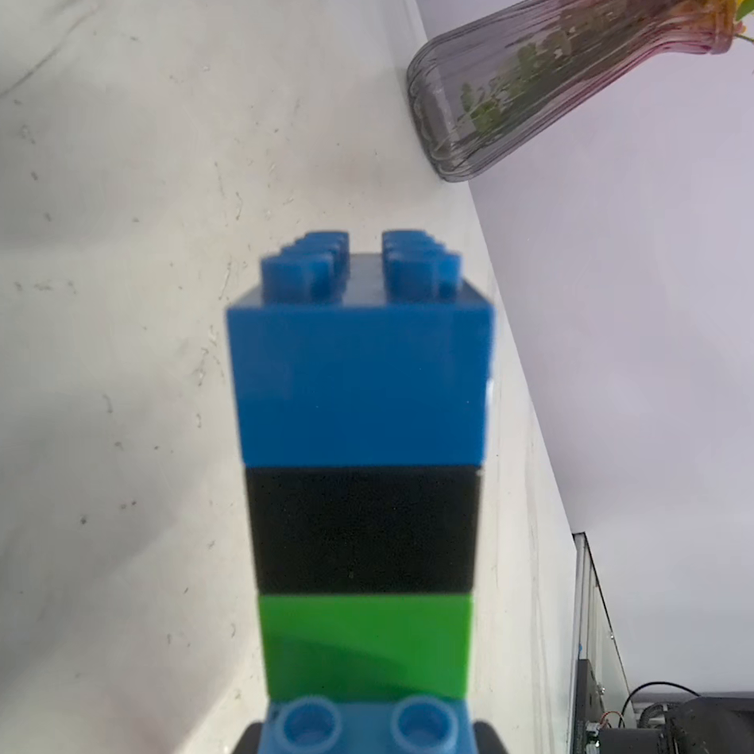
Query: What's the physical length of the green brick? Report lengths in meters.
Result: about 0.031 m
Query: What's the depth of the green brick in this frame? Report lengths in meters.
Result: about 0.079 m
